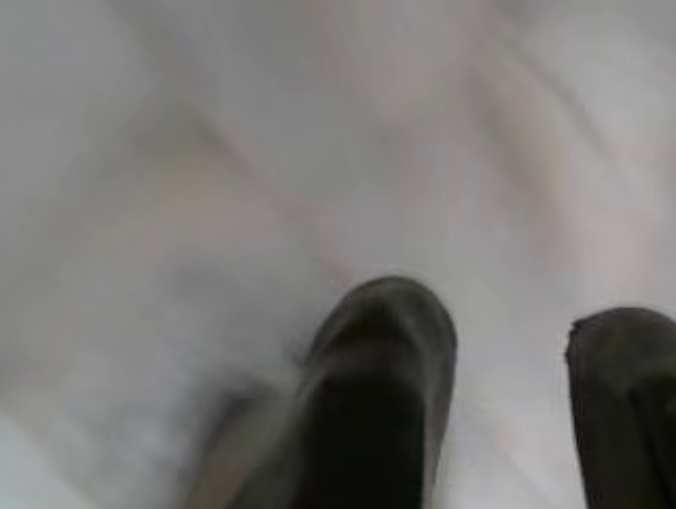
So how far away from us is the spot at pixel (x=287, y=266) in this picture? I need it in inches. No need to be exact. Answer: Somewhere near 25 inches.
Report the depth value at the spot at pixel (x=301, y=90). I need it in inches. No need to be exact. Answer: Somewhere near 25 inches.
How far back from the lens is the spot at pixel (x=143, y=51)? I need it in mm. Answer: Around 638 millimeters.
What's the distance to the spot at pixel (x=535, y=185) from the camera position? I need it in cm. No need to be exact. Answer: Its depth is about 63 centimeters.
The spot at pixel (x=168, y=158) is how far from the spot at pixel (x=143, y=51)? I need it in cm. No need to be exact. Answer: About 8 centimeters, straight-line.
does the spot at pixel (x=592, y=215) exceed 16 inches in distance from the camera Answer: yep
